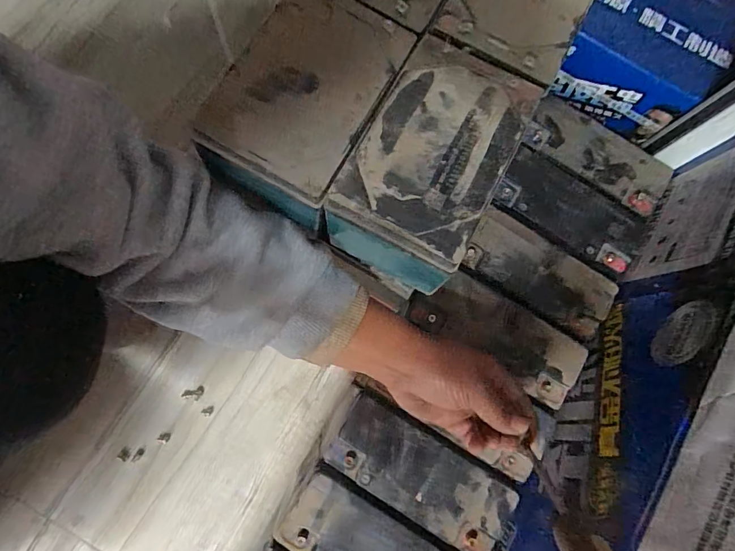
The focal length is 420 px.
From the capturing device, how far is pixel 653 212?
1.530ft

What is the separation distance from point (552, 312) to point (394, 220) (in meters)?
0.240

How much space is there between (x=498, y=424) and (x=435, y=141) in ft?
0.743

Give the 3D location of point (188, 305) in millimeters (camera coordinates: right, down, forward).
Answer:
(-125, 21, 296)

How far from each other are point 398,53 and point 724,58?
0.409 metres

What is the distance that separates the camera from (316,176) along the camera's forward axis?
273 mm

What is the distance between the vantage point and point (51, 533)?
499 millimetres

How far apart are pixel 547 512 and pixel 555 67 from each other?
0.386 m

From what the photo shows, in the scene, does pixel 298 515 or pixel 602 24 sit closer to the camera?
pixel 298 515

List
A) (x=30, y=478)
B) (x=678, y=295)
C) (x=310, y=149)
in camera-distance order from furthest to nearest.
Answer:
(x=30, y=478)
(x=678, y=295)
(x=310, y=149)

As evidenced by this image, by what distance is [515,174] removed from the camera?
0.451 meters

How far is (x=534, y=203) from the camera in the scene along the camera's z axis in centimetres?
45.0

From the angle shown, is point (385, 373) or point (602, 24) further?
point (602, 24)

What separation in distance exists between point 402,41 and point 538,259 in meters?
0.253

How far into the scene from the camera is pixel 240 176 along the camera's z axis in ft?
1.007

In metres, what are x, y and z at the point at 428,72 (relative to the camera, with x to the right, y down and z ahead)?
(0.043, -0.143, 0.298)

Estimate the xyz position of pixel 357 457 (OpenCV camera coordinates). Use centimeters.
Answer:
(-1.0, 16.6, 38.6)

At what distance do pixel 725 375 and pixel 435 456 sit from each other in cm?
22.8

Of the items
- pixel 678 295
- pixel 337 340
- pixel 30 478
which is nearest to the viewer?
pixel 337 340

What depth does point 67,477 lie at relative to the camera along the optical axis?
509mm

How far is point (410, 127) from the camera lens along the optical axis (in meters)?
0.286

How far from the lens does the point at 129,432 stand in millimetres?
525
